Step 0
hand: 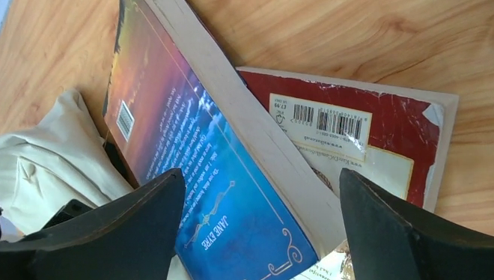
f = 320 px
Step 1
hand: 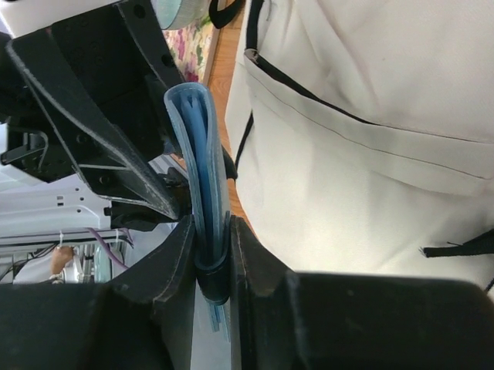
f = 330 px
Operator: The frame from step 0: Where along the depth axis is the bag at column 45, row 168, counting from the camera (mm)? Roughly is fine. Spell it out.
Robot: Three hundred fifty-one millimetres
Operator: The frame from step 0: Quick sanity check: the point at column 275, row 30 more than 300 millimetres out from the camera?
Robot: No
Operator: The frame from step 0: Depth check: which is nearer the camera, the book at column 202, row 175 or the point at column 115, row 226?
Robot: The point at column 115, row 226
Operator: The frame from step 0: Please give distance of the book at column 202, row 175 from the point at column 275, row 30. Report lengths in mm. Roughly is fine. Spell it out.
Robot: Ninety-eight millimetres
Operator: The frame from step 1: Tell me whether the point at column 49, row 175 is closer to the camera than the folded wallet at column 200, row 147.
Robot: No
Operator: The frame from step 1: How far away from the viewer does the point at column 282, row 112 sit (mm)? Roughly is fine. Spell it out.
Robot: Two hundred sixty-five millimetres
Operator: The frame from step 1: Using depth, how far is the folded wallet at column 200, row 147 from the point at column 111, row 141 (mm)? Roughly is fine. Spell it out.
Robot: Sixty-seven millimetres
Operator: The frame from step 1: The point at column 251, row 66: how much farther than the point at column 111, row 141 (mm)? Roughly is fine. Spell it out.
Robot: One hundred nineteen millimetres
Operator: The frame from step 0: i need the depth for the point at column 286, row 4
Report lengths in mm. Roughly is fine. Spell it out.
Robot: One hundred eighty-one millimetres
